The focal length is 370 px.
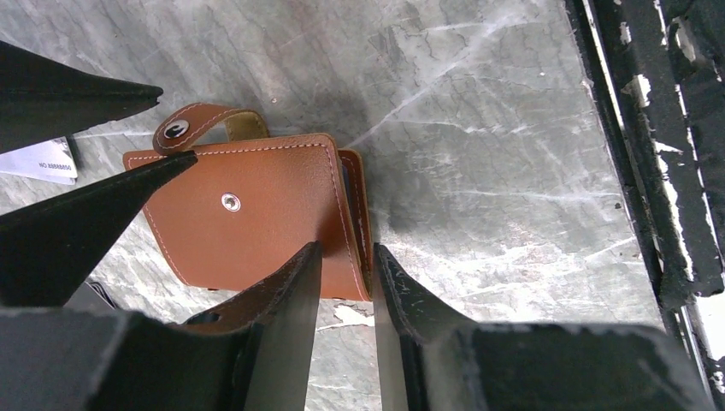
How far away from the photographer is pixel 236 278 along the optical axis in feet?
0.581

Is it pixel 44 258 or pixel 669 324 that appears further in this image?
pixel 669 324

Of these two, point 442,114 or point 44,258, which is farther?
point 442,114

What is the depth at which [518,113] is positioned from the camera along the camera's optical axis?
12.7 cm

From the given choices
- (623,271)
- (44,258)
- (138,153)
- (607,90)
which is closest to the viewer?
(44,258)

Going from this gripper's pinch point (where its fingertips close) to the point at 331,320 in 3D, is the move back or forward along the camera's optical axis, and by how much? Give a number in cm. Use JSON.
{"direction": "forward", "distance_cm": 4.5}

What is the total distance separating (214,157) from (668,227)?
0.168 m

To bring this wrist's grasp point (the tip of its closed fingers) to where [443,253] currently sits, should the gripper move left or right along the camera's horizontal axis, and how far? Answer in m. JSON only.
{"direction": "right", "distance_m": 0.041}

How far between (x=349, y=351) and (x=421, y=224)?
3.48 inches

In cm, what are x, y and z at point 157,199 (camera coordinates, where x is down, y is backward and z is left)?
(-0.4, -16.6, 9.2)

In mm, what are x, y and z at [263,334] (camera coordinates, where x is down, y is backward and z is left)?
(22, -65, 17)

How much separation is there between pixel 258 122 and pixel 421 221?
0.081 m

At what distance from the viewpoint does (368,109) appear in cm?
14.4

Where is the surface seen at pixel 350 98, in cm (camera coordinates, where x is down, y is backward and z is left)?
(-4.2, -14.4, 0.4)

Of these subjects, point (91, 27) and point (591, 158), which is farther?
point (91, 27)

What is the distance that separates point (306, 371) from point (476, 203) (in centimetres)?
8.7

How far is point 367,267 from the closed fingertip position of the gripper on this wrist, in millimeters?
14

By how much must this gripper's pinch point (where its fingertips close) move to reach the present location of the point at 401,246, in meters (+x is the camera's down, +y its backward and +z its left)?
(-0.001, -0.014, -0.024)

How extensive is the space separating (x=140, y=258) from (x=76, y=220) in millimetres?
147

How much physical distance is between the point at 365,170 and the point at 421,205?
2.7 cm

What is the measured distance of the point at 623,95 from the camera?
0.116 m

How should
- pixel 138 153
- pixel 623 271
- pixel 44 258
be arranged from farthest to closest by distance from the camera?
pixel 138 153 → pixel 623 271 → pixel 44 258

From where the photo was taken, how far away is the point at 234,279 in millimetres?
177

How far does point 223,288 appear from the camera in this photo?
7.22 inches

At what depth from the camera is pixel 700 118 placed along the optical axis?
0.366ft

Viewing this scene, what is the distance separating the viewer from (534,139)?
0.424ft

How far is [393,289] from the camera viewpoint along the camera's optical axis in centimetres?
9.5
